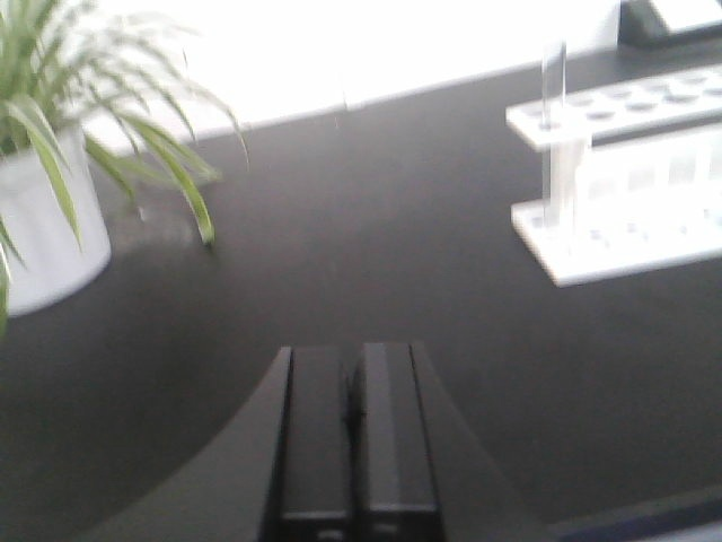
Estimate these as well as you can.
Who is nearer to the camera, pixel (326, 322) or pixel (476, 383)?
pixel (476, 383)

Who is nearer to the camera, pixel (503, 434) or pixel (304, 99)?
pixel (503, 434)

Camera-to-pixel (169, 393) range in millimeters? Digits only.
365

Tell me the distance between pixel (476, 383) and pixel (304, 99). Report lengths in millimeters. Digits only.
666

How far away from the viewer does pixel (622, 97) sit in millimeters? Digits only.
414

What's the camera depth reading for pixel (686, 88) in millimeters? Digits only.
405

